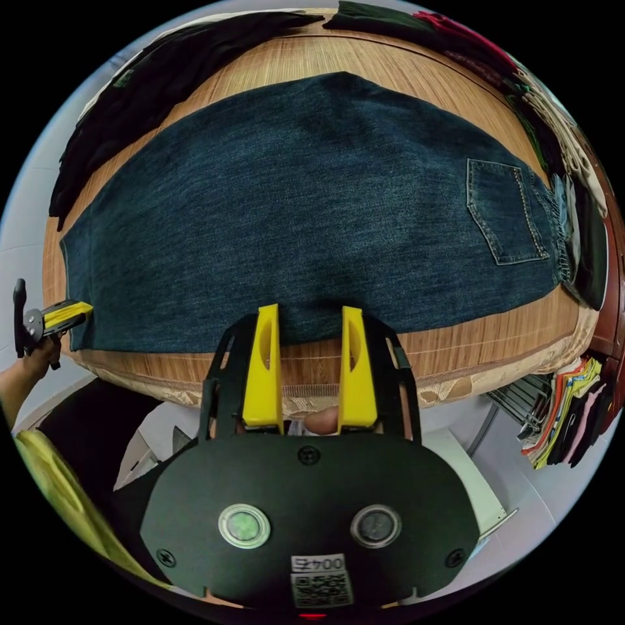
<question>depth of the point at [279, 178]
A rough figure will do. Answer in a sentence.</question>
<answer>The point at [279, 178] appears at a camera distance of 5 inches.</answer>
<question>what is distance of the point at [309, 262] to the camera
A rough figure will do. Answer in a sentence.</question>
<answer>From the lens, the point at [309, 262] is about 6 inches away.</answer>
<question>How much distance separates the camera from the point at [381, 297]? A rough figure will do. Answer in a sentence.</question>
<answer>Along the camera's viewing axis, the point at [381, 297] is 6 inches out.</answer>
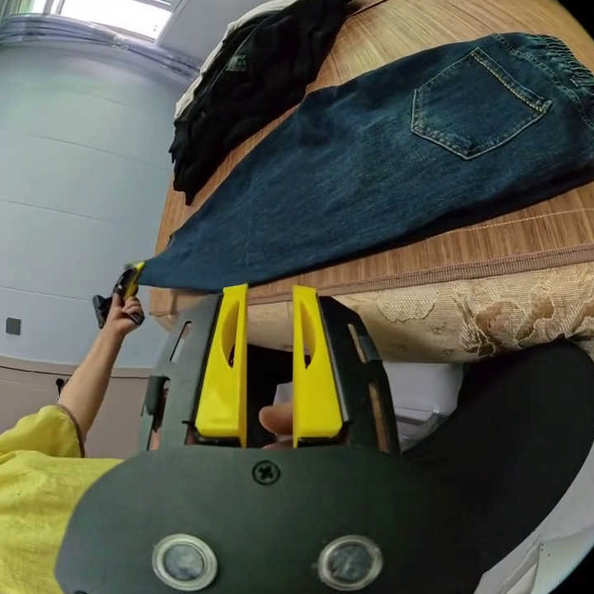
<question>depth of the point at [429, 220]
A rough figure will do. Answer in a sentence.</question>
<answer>The point at [429, 220] appears at a camera distance of 8 inches.</answer>
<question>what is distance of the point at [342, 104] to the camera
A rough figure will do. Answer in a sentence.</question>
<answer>From the lens, the point at [342, 104] is about 11 inches away.</answer>
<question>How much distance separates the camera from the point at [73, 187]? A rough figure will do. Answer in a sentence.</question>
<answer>Along the camera's viewing axis, the point at [73, 187] is 35 inches out.</answer>
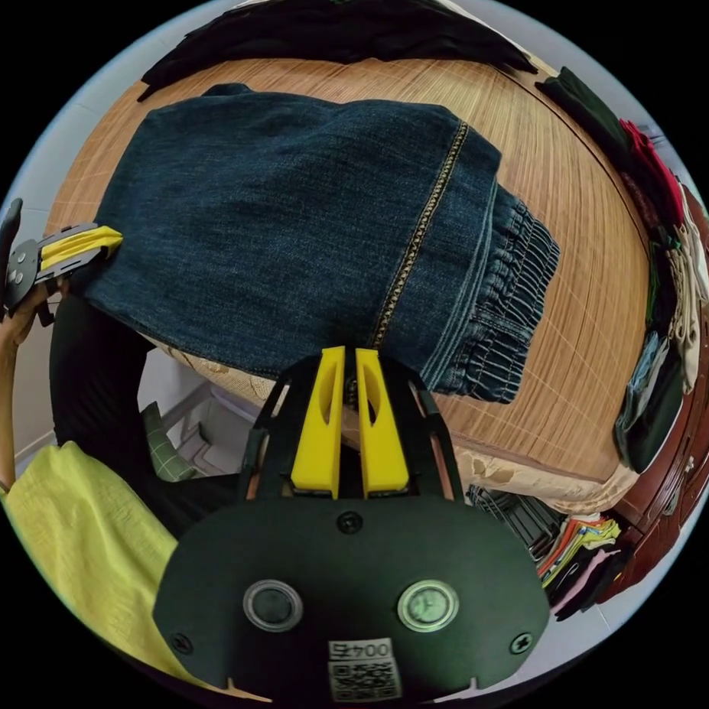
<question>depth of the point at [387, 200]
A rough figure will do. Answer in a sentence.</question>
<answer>The point at [387, 200] appears at a camera distance of 5 inches.</answer>
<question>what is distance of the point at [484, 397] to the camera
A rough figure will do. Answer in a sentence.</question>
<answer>From the lens, the point at [484, 397] is about 6 inches away.</answer>
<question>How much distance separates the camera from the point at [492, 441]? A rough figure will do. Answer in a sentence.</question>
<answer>Along the camera's viewing axis, the point at [492, 441] is 8 inches out.</answer>
